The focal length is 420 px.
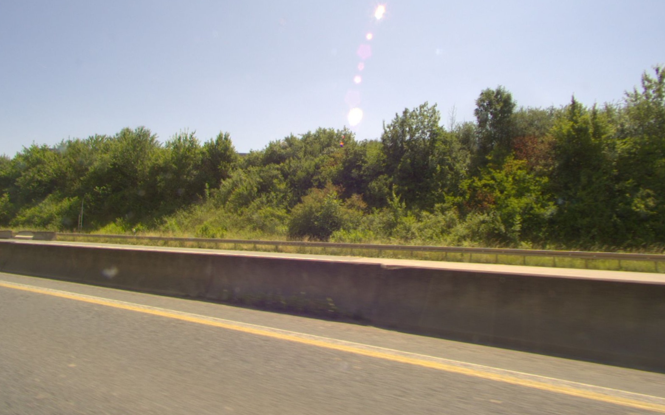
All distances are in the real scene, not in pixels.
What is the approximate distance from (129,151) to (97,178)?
24.5 feet

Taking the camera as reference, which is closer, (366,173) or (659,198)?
(659,198)

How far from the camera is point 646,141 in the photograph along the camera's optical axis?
2495 centimetres

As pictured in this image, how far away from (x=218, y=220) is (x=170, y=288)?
3299 cm

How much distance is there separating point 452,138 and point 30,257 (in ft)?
95.7

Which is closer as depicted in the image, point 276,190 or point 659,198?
point 659,198

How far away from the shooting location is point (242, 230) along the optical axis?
36518mm

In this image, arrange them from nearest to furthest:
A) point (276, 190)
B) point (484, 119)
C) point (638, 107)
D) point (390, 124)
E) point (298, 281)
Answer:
point (298, 281) → point (638, 107) → point (484, 119) → point (390, 124) → point (276, 190)

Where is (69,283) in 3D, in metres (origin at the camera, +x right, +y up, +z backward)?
(-5.84, -1.62, -9.07)

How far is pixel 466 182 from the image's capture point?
97.5ft

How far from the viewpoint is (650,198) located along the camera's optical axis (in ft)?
76.9

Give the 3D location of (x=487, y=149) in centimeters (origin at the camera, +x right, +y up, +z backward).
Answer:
(1206, 433, -3299)

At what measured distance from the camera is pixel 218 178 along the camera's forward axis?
4788 centimetres

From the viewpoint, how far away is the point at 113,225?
145 ft

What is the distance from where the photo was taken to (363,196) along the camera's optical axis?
3481 centimetres

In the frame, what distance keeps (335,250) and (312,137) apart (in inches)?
834

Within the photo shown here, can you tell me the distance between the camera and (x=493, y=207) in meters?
27.0

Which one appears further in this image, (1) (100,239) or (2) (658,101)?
(1) (100,239)

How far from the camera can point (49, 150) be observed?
228 ft

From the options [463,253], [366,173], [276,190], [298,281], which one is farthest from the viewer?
[276,190]

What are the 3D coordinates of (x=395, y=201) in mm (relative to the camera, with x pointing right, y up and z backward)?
(4492, 426, -30119)

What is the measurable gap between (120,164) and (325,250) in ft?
120

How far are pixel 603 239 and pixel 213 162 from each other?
40.8 m
